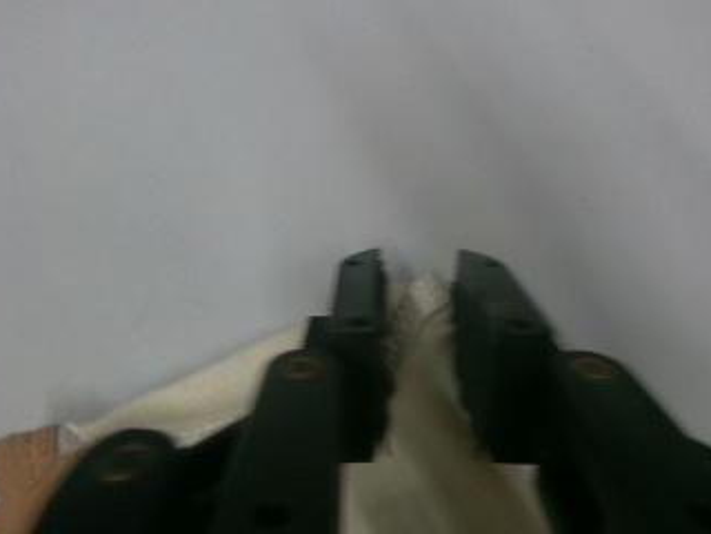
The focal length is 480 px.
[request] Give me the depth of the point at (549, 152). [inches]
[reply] About 4.6 inches.
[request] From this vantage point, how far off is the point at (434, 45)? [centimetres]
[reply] Maybe 12.7 centimetres.
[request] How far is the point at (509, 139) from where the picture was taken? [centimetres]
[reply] The point at (509, 139) sits about 11.9 centimetres away.
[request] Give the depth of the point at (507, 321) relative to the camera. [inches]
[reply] I'd estimate 2.9 inches.
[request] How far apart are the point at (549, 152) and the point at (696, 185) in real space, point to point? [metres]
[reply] My estimate is 0.036 metres.
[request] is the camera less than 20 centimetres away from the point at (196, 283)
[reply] Yes.
